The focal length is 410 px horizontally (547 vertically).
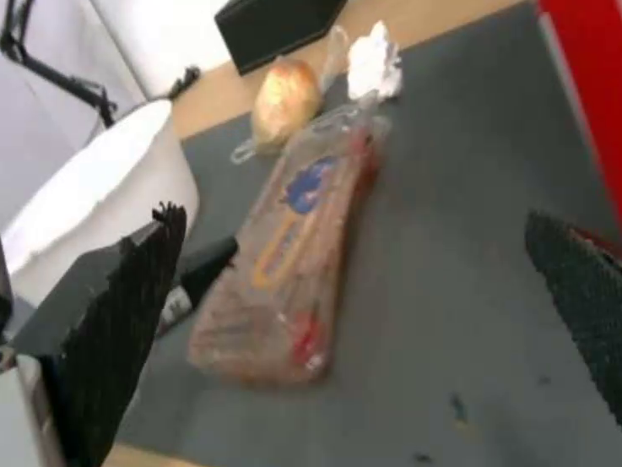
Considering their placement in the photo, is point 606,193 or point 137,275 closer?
point 137,275

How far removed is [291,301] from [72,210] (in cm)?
40.5

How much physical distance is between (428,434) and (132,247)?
166mm

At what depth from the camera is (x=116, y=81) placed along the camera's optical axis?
3.572 feet

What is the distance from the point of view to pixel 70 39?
1055 mm

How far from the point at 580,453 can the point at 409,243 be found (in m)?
0.146

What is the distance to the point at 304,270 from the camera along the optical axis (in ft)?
0.944

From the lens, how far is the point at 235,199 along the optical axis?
46.7 cm

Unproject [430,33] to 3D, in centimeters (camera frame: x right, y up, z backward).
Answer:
(14.3, 18.0, -48.3)

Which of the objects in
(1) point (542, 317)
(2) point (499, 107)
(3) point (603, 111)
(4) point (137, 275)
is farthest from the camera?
(2) point (499, 107)

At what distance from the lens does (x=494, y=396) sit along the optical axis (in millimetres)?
201

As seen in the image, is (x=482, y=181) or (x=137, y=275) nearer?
(x=137, y=275)

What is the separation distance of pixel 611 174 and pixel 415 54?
1.080 ft

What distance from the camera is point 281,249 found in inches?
12.25

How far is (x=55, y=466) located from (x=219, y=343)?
0.719 ft

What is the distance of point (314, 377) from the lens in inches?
10.39

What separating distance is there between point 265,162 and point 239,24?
34.8 cm

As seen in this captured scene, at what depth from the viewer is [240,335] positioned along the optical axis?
283 millimetres

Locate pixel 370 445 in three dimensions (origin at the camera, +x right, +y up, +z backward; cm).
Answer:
(3.2, -8.5, -22.0)

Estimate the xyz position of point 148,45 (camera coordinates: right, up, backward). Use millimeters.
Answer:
(-404, 352, -1025)

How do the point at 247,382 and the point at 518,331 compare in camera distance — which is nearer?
the point at 518,331

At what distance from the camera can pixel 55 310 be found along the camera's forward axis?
3.28 inches

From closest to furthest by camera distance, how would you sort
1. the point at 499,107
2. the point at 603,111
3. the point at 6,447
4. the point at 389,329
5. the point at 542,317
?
the point at 6,447 < the point at 603,111 < the point at 542,317 < the point at 389,329 < the point at 499,107
